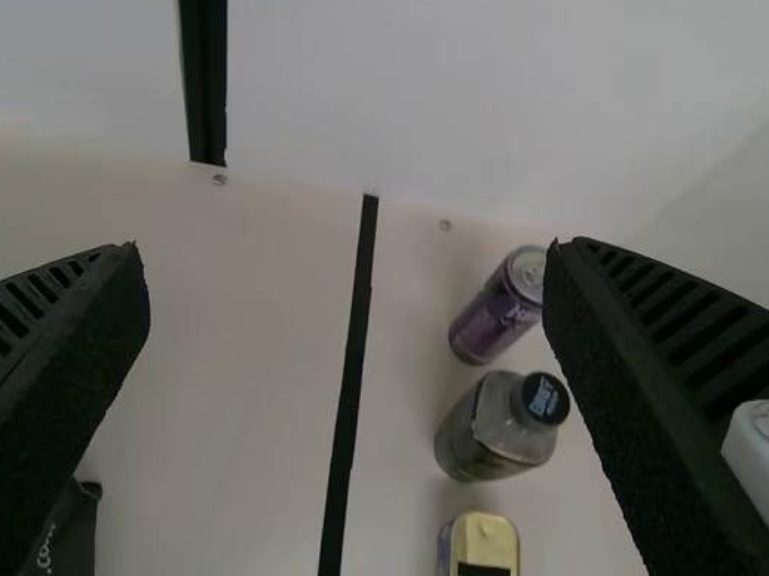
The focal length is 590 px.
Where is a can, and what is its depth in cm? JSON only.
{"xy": [501, 305], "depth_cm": 48.9}
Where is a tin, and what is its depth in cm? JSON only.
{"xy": [483, 544], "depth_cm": 45.5}
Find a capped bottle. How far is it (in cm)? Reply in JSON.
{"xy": [498, 429], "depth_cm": 42.4}
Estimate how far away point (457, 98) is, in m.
0.54
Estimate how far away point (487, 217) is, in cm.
68.8
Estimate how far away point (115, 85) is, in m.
0.55
